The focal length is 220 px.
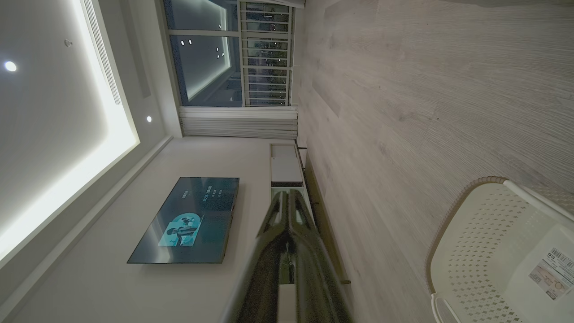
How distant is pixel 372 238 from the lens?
1.129 metres

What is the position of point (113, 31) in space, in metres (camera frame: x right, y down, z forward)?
(-2.501, -1.887, 3.136)

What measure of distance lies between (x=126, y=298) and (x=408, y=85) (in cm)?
215.0

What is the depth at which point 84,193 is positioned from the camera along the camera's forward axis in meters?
2.391

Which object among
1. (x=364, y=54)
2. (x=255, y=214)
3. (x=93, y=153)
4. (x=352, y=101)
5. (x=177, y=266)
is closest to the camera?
(x=364, y=54)

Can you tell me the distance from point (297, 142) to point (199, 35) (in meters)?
2.617

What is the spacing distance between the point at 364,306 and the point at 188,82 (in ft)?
14.753

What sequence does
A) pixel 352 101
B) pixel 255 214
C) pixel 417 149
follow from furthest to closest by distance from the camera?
pixel 255 214, pixel 352 101, pixel 417 149

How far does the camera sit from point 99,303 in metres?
1.516

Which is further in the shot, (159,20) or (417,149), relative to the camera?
(159,20)

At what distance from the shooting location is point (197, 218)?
2125 mm

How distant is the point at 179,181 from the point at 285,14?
3130 millimetres

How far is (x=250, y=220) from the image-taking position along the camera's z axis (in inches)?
87.62

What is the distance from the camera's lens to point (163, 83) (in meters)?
3.821

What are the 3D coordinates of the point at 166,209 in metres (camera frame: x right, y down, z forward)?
(-1.206, 0.479, 2.239)

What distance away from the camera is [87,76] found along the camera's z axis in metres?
2.773

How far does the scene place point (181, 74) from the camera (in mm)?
4236

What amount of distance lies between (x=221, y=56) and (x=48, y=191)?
10.460ft

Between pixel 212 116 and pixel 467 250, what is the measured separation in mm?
3951

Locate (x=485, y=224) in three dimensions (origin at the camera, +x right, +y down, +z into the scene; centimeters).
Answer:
(39.6, 12.4, 43.5)

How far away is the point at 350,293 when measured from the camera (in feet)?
4.684

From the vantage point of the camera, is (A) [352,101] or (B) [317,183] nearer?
(A) [352,101]
